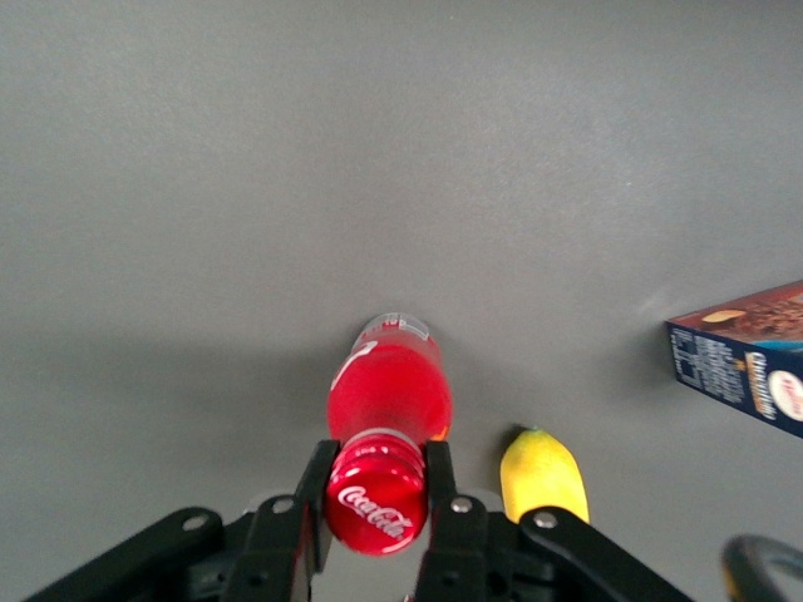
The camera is 12.4 inches above the table.
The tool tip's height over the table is 6.5 inches.
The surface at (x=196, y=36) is 0.0 inches above the table.
